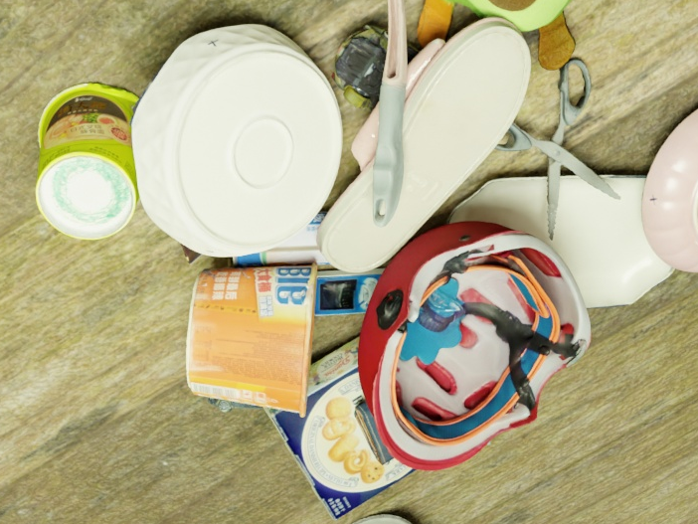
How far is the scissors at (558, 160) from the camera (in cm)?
88.6
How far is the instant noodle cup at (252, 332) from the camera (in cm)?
87.4
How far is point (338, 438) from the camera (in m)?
0.999
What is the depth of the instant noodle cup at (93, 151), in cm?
79.5
